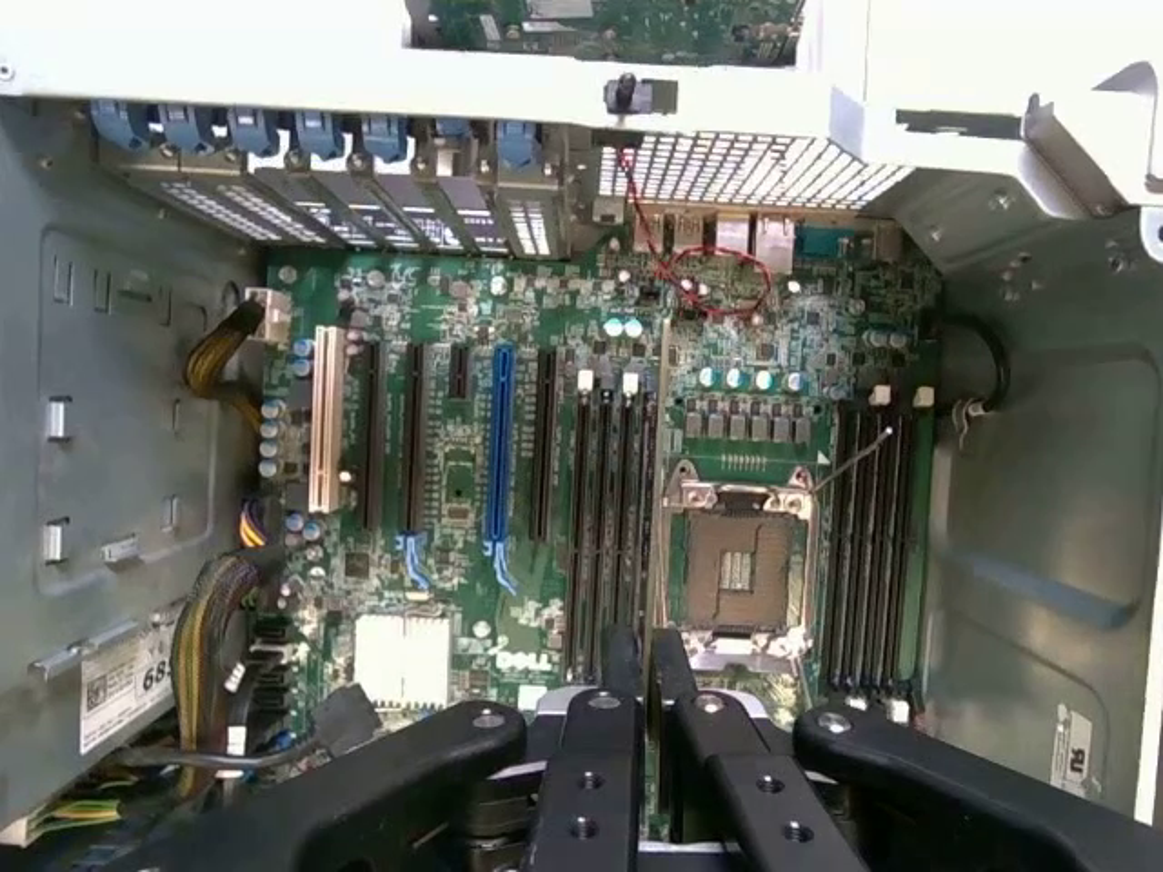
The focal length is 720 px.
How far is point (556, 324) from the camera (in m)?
0.336
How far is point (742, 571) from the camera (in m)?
0.340
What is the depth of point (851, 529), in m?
0.341
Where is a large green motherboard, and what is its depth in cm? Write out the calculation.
Location: (578, 455)
Edge pixels: (262, 480), (925, 471)
Size in pixels = √((925 - 262)² + (480 - 471)²) = 663 px
Real size ≈ 31.5 cm
Distance = focal length · real size / size in pixels = 720 · 31.5 / 663 = 34.2 cm
